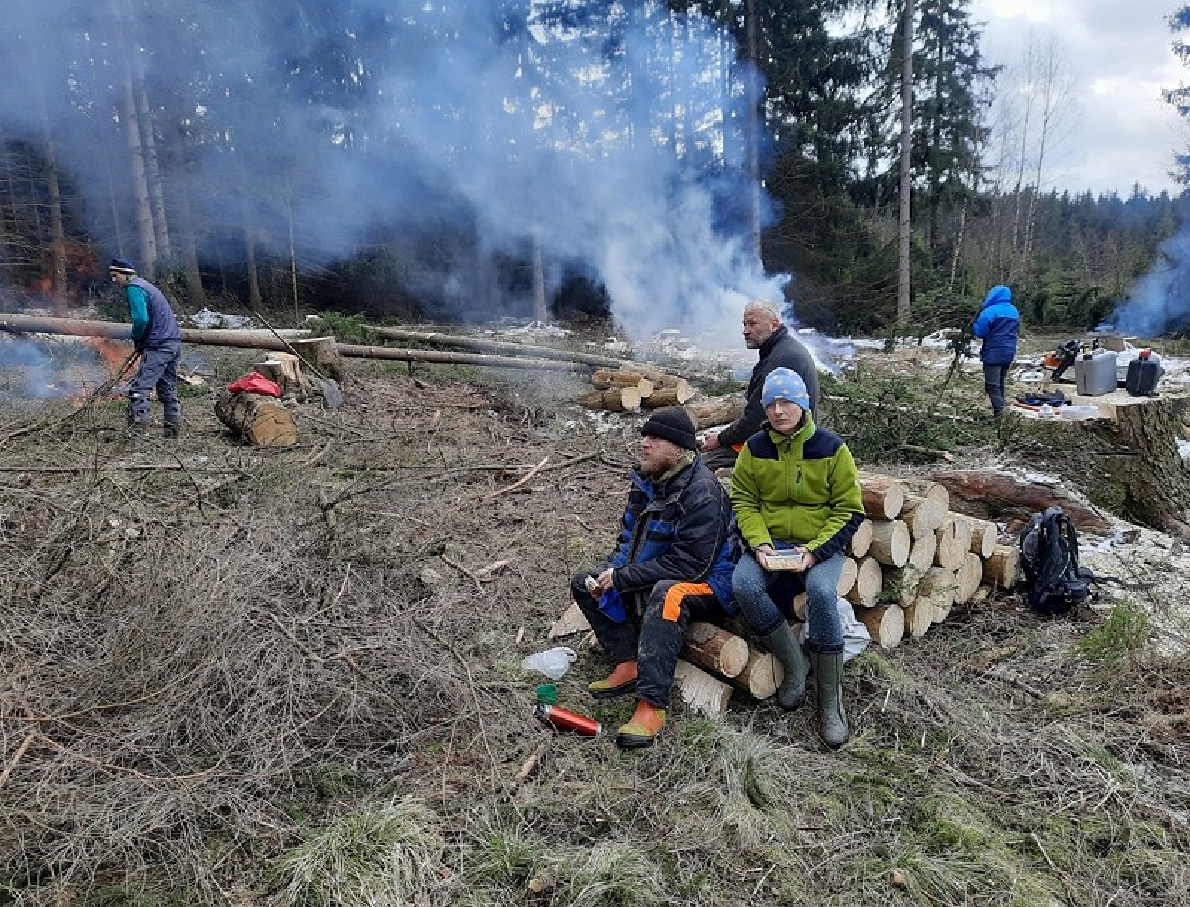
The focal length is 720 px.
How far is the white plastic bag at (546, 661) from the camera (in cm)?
378.1
